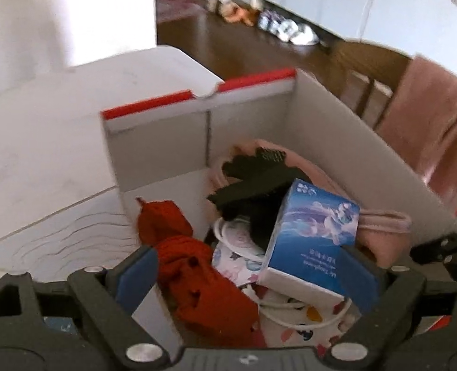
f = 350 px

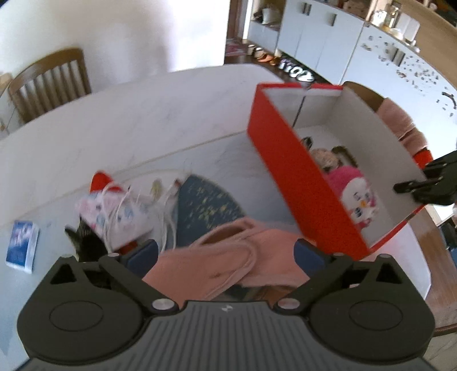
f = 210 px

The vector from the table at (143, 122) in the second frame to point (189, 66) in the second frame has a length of 104.0 cm.
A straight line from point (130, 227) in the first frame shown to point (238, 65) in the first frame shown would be 183.4 cm long.
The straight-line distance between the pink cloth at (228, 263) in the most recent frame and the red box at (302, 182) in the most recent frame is 14.4 cm.
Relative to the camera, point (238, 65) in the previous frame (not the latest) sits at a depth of 200.1 cm.
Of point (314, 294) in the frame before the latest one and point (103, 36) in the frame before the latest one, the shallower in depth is point (314, 294) in the frame before the latest one.
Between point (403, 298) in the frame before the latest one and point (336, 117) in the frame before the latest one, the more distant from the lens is point (336, 117) in the frame before the latest one.
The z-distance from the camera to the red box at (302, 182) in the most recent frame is 26.3 cm.
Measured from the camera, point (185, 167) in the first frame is 38.1 cm away.
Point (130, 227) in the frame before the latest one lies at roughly 33.9 cm from the camera.
